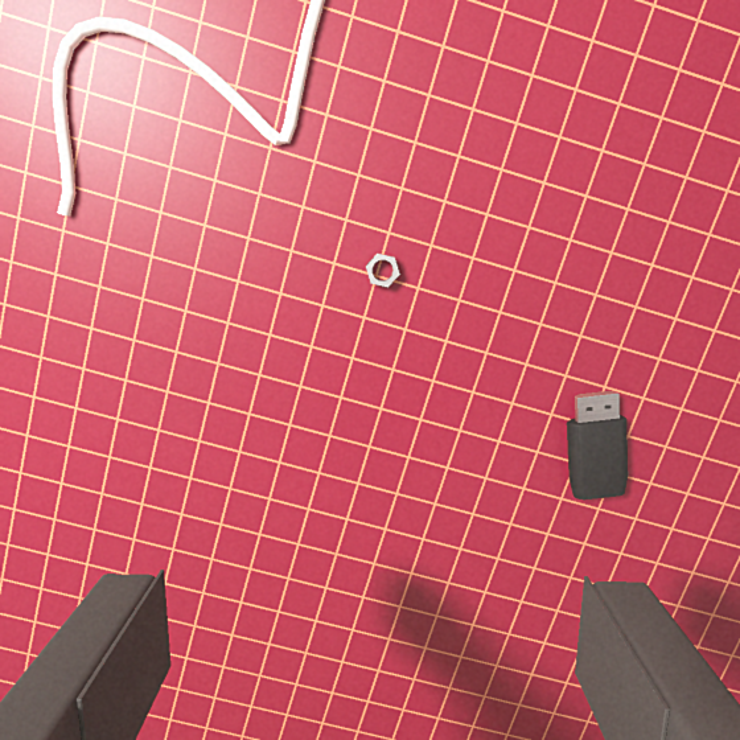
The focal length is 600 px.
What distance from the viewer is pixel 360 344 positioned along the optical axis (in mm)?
202

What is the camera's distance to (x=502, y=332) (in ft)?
0.663

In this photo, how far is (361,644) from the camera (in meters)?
0.228

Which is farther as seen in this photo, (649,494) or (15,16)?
(649,494)

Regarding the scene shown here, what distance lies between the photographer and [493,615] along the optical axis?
0.741ft

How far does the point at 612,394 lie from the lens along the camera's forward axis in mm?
201

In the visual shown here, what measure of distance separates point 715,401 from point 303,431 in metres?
0.144

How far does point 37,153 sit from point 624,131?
18.5cm

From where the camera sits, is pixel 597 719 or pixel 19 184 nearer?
pixel 597 719

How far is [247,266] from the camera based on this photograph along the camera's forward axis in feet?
0.643

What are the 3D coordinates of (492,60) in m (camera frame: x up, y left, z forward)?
(0.095, -0.038, 0.183)

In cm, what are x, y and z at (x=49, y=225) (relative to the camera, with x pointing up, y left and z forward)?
(4.7, 10.3, 19.2)

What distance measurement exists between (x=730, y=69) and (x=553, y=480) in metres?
0.143

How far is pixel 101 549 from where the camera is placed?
21.8 cm

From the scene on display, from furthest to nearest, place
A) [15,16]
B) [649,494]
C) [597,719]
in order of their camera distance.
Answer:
[649,494] > [15,16] > [597,719]

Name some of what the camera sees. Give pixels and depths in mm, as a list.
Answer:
- nut (393, 275): 192 mm
- plug (597, 447): 203 mm

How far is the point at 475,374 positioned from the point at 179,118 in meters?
0.126

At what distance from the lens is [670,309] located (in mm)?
201
